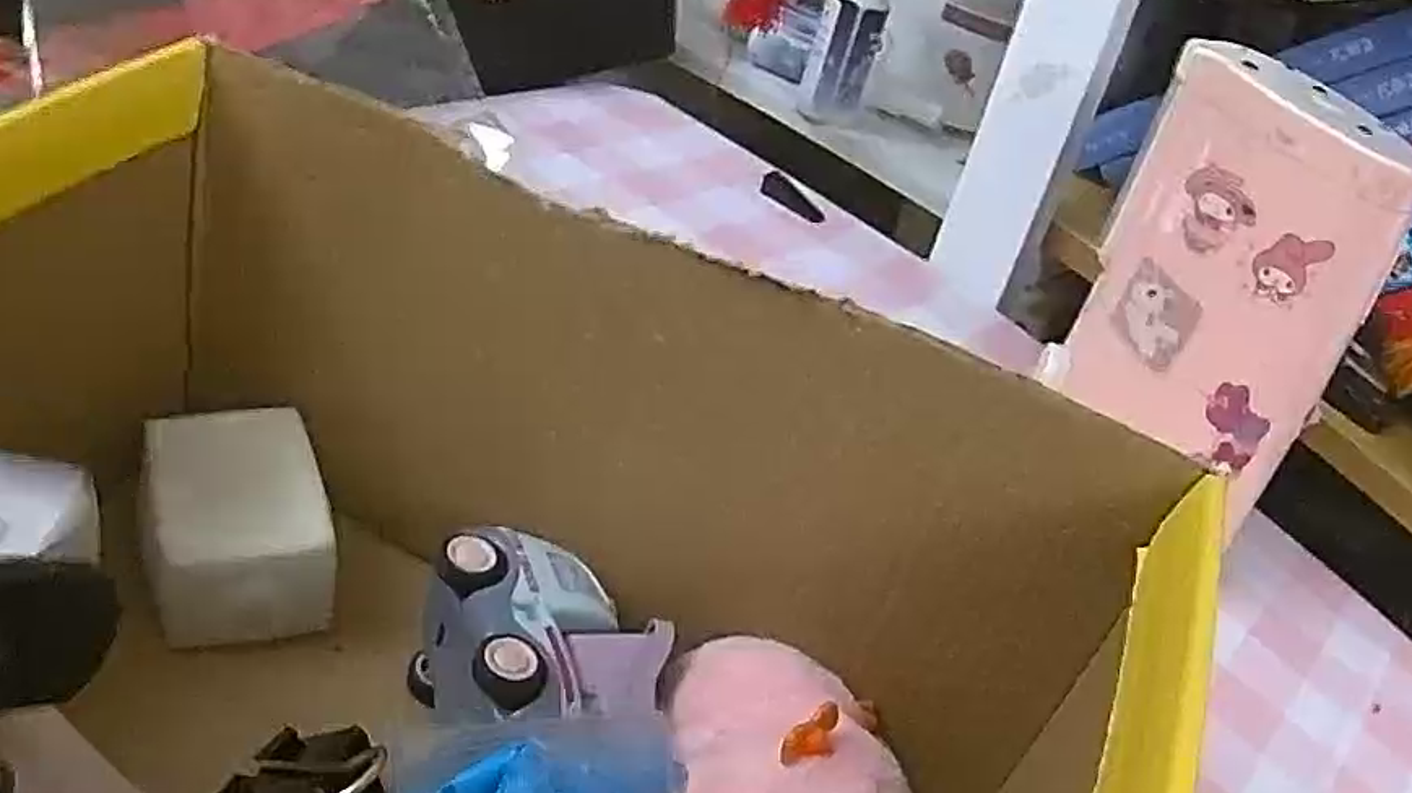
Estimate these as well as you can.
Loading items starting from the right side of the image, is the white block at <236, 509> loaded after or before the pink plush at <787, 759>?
After

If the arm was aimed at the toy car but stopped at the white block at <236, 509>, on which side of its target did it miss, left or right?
Left

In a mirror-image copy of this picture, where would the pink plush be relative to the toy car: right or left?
Left

